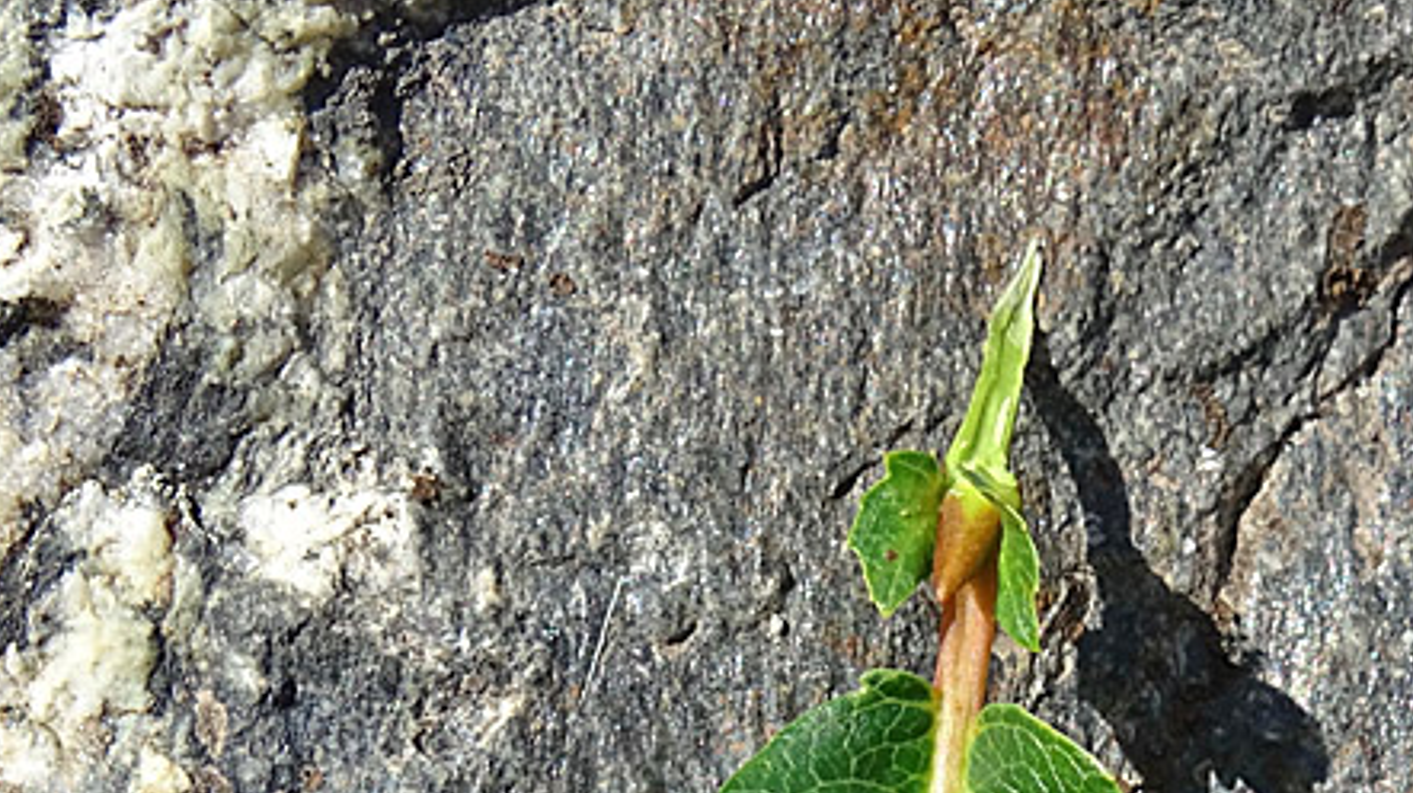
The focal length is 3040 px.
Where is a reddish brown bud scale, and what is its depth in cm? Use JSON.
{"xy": [963, 541], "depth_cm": 15.8}
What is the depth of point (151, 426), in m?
0.17
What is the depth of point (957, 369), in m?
0.17
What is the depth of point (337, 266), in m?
0.17
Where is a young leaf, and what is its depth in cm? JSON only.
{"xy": [899, 529], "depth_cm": 15.9}
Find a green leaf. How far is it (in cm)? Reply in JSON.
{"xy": [999, 388], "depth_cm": 16.1}
